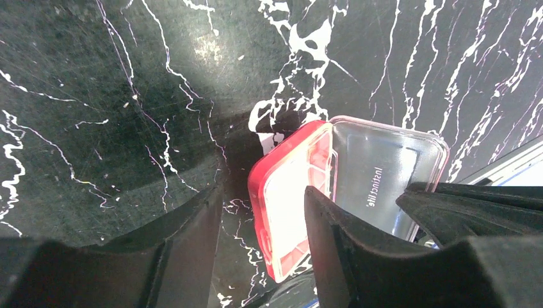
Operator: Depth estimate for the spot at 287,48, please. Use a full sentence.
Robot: The scene depth at the spot at 287,48 is 5.9 inches.
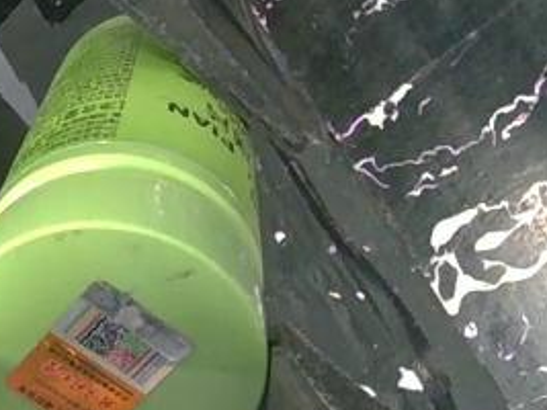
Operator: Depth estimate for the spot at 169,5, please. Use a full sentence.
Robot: The scene depth at the spot at 169,5 is 6.8 inches.
